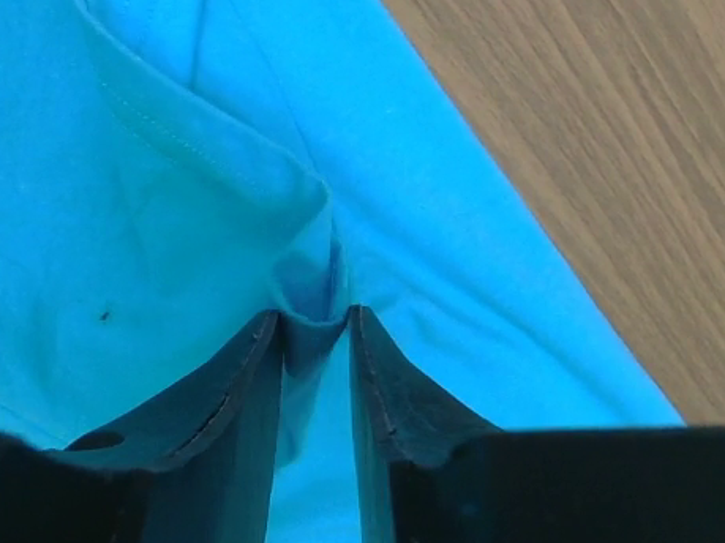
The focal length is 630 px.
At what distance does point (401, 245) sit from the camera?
7.76 inches

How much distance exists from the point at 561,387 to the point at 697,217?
85 millimetres

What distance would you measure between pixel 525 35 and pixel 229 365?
0.494 feet

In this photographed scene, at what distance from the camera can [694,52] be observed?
224mm

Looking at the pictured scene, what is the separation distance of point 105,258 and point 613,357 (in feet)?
0.593

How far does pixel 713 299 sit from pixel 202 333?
0.204 meters

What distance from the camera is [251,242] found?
175mm

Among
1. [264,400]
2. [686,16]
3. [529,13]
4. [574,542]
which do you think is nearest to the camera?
[574,542]

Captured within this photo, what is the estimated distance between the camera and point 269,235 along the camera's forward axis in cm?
17.5

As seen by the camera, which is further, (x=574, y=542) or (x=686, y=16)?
(x=686, y=16)

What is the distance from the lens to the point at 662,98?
0.736 feet

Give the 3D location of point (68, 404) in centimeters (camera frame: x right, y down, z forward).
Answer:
(-8.2, 3.7, 17.2)

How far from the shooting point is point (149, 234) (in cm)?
16.9

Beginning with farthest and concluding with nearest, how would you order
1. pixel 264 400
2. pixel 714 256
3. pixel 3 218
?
pixel 714 256
pixel 3 218
pixel 264 400

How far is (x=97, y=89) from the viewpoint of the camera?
0.157 meters

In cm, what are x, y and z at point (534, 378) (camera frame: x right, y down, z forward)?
(6.1, 3.8, 22.8)

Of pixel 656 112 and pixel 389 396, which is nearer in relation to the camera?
pixel 389 396

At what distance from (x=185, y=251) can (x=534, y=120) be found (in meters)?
0.121

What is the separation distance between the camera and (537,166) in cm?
21.3

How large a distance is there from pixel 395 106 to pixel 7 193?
4.37 inches

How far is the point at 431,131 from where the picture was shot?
19.5 centimetres

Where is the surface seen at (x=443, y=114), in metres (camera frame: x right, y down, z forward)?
(0.025, -0.049, 0.195)
